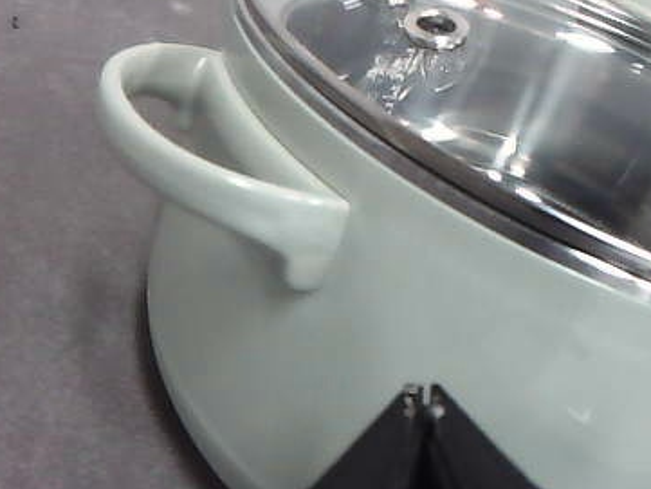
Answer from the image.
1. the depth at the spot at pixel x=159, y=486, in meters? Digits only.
0.253
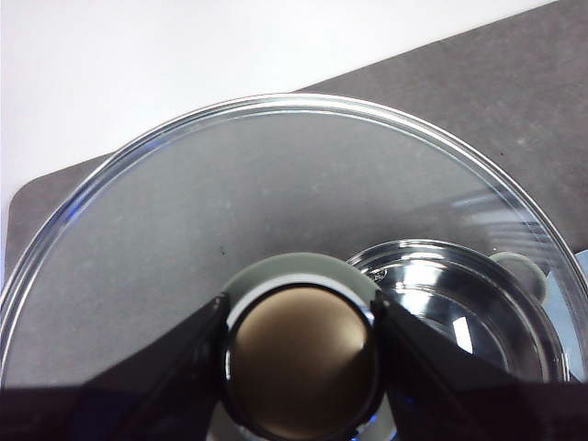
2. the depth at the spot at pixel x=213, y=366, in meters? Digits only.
0.109
